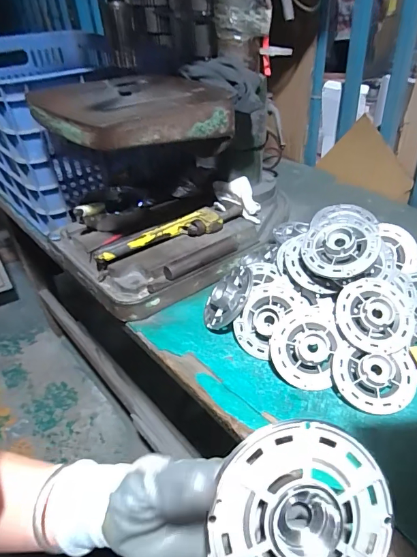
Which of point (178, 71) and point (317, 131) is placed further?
point (317, 131)

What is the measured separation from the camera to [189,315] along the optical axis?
0.676 m

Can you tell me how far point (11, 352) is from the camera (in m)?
1.694

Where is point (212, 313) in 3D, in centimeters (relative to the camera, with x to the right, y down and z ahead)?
(0.9, 5.8, 65.4)

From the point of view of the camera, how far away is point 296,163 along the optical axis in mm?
1198

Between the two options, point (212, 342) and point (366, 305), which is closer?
point (366, 305)

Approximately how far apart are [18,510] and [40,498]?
0.056 feet

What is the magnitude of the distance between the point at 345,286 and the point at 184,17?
2.849 feet

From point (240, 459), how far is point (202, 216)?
59.1 cm

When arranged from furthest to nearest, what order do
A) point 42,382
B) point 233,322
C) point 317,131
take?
point 42,382 → point 317,131 → point 233,322

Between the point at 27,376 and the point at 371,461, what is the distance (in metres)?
1.572

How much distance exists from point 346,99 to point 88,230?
741 mm

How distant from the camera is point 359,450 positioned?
0.230m

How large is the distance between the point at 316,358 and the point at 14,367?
1427 mm

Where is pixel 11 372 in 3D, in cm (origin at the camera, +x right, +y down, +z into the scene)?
(-73.9, 36.4, 159.6)

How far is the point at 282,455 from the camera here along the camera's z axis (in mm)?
226

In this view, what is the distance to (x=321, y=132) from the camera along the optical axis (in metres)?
1.162

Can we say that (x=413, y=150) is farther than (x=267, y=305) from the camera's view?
Yes

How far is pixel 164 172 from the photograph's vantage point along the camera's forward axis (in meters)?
0.952

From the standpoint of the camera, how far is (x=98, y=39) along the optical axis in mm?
1246

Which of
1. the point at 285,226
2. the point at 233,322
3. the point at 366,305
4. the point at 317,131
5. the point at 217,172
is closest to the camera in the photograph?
the point at 366,305

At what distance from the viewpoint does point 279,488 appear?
0.218m

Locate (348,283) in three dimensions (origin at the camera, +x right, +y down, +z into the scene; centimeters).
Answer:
(20.2, 0.8, 56.3)
